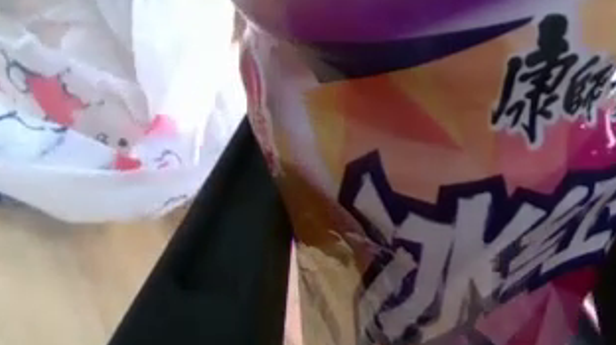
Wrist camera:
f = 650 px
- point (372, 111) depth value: 2.8 in
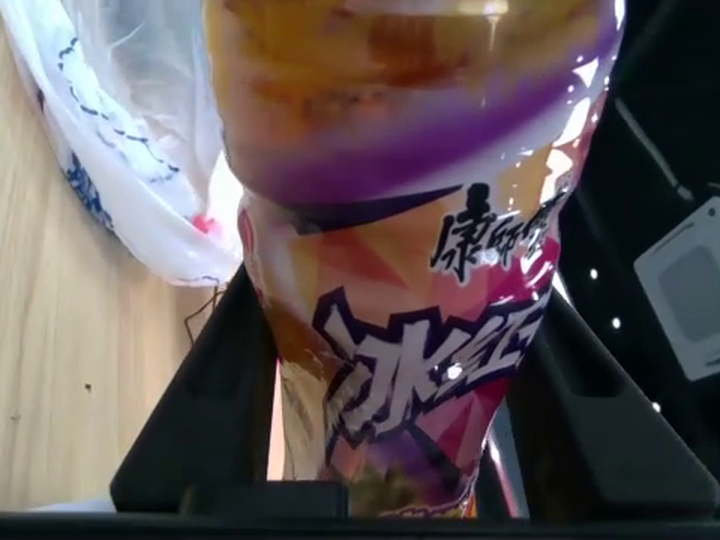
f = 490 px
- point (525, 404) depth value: 3.6 in
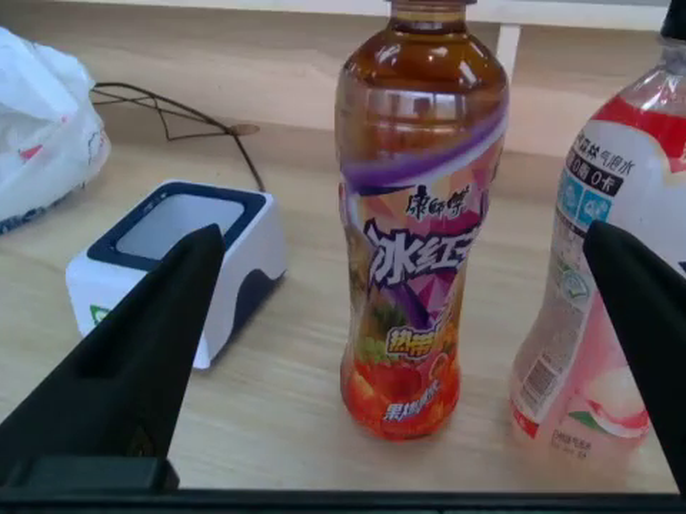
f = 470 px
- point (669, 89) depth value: 5.6 in
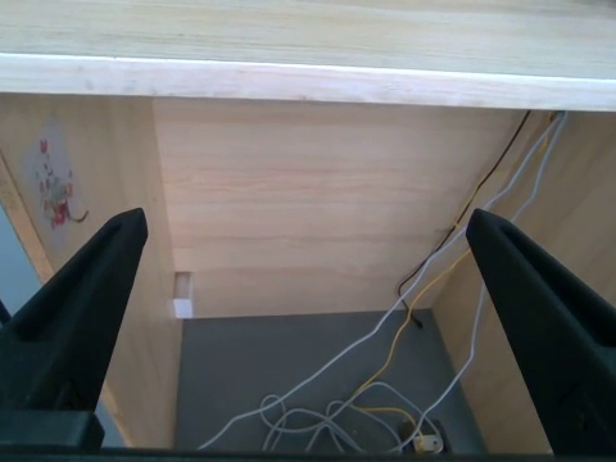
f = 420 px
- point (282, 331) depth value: 44.4 in
